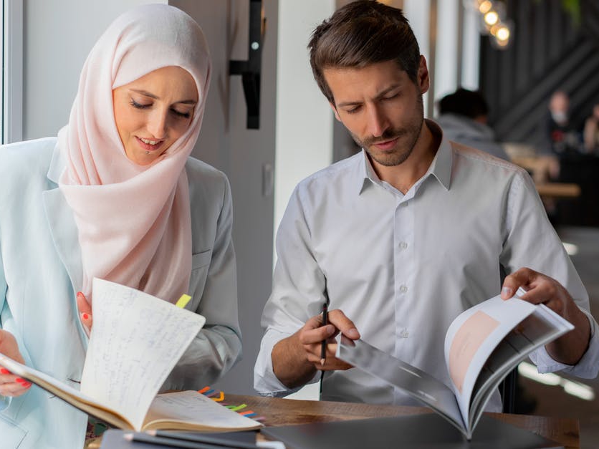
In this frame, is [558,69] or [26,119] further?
[558,69]

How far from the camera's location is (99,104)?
1.52m

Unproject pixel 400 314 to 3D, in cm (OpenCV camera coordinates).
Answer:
(21, 18, 182)

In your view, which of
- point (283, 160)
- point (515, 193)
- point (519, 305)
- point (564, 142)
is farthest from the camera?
point (564, 142)

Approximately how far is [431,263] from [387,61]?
42 centimetres

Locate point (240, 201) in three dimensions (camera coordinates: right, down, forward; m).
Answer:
(-0.17, -0.07, 2.55)

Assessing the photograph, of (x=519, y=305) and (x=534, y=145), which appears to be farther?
(x=534, y=145)

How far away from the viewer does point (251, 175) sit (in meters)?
2.68

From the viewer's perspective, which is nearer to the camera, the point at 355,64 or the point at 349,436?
the point at 349,436

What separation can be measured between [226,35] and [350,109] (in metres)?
0.77

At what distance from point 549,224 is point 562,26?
1165 centimetres

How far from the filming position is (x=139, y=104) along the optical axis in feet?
4.89

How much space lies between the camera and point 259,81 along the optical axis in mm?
2410

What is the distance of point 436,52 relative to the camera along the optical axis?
782 cm

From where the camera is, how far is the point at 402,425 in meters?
1.33

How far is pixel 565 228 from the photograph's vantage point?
1129 centimetres

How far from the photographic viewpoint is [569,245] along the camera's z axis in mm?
9632

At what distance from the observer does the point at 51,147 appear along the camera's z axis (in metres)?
1.58

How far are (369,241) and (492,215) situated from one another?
26 cm

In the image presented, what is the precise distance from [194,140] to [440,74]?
759cm

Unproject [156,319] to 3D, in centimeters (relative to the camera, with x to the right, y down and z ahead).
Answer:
(-19, 12, 118)

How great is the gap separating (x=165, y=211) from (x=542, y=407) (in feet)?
9.56

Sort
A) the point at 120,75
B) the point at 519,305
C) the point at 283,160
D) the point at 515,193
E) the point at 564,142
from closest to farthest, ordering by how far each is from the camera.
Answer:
the point at 519,305
the point at 120,75
the point at 515,193
the point at 283,160
the point at 564,142
